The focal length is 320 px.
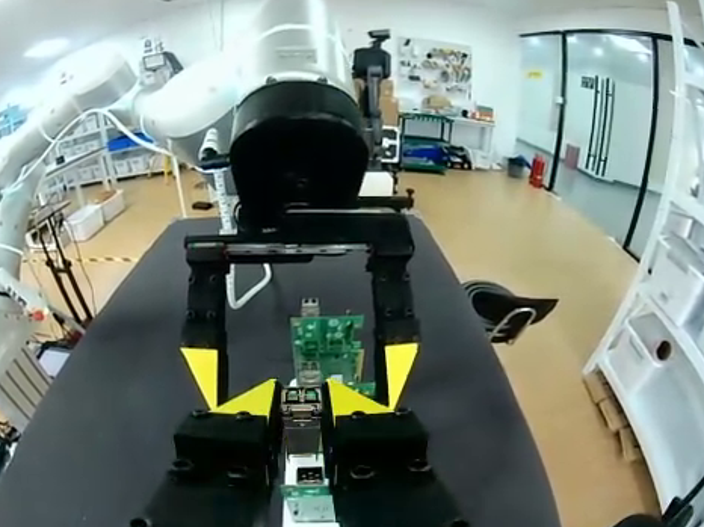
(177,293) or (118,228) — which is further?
(118,228)

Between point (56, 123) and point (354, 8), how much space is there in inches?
140.27

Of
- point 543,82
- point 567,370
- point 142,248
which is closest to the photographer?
point 567,370

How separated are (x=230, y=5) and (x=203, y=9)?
0.340 meters

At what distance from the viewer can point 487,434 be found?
0.320 metres

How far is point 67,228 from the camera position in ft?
6.959

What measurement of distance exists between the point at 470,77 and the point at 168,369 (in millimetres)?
4258

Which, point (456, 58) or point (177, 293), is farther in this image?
point (456, 58)

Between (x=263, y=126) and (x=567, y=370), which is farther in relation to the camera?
(x=567, y=370)

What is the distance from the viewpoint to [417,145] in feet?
11.366

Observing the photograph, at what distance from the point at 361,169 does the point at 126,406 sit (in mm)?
408

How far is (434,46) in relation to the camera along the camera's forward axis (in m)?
3.074

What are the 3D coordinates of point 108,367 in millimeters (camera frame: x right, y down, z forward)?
(-359, 158, 354)

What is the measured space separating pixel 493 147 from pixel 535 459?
439.7 centimetres

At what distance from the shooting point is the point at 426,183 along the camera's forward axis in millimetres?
3301

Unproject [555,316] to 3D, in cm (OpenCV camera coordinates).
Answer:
(120.5, 29.9, 158.2)

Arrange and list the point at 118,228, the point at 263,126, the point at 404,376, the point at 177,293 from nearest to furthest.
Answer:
the point at 263,126, the point at 404,376, the point at 177,293, the point at 118,228

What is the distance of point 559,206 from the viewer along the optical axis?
3.098 meters

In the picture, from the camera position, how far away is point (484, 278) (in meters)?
1.879

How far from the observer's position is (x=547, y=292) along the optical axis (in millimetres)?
1770

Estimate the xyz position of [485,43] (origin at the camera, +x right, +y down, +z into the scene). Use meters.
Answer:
(1.790, -2.766, 3.069)

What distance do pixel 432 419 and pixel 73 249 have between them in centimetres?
319.1

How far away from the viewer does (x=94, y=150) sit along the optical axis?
2.637 meters
